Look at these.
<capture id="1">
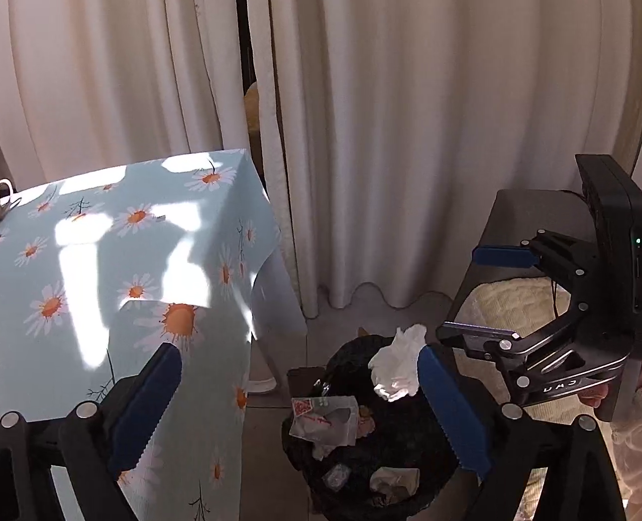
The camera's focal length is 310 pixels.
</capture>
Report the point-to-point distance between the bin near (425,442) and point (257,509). ~479 millimeters
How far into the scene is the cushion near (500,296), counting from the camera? Around 640 millimeters.
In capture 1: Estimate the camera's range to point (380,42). Maybe 598 millimeters.
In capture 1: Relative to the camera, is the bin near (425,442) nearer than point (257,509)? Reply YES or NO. YES
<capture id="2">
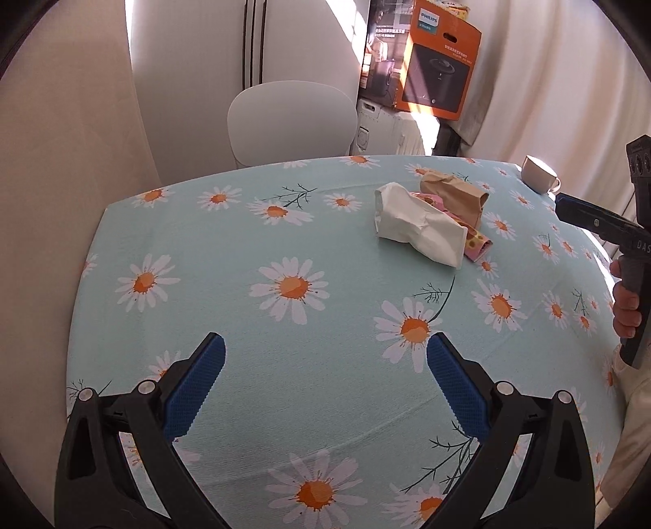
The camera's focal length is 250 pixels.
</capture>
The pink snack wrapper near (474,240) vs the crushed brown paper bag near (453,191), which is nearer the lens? The pink snack wrapper.
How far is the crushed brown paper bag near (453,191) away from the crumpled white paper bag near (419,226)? Somewhere around 94 millimeters.
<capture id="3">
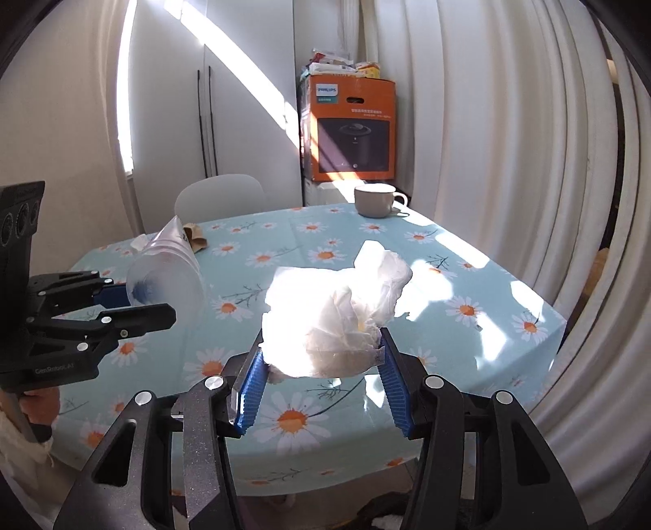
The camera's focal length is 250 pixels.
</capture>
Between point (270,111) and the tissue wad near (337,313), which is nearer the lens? The closer one is the tissue wad near (337,313).
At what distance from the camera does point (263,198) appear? I'd say 1001 millimeters.
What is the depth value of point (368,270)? I'd estimate 124 millimeters.
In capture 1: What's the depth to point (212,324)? Estimated at 232 millimeters.
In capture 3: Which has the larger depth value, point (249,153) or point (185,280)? point (249,153)
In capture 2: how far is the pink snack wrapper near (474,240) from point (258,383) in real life Looks like 228 millimeters.
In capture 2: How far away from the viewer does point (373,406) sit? It's about 137 millimeters away.
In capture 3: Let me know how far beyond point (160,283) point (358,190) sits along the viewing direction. It's 425 millimeters farther away.
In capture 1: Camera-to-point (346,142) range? It's about 715 millimeters away.
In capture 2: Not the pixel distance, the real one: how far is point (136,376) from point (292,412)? It's about 112 millimeters.
